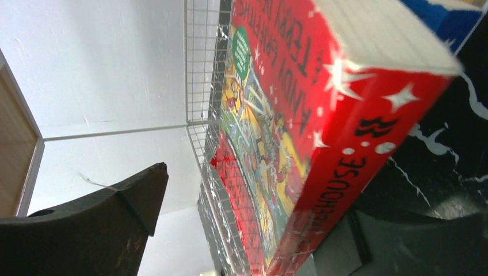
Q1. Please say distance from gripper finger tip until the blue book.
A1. about 11.8 cm

